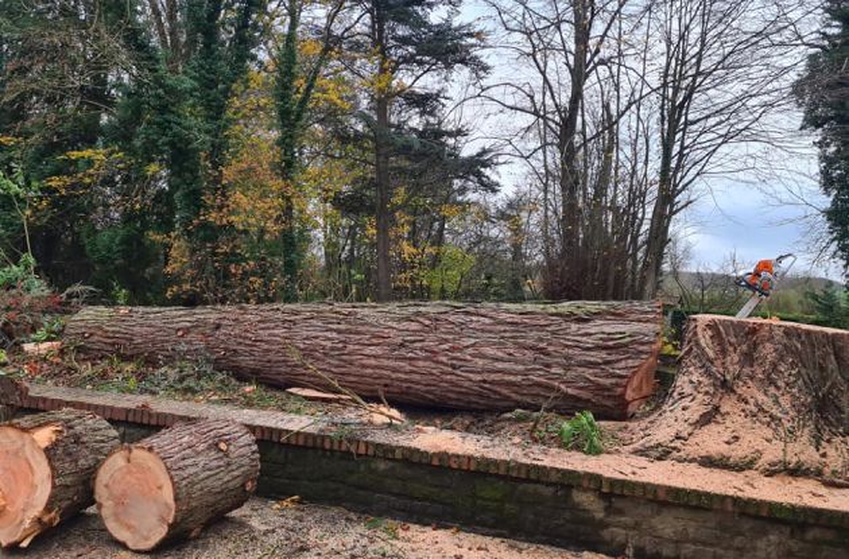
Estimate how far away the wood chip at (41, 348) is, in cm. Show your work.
Edge pixels: (21, 348), (61, 345)
True size ≈ 37.4 cm
Size in the image = √((61 - 21)² + (348 - 345)²) = 40 px
Focal length ≈ 590 px
Distance = focal length · true size / size in the image = 590 · 37.4 / 40 = 551.6 cm
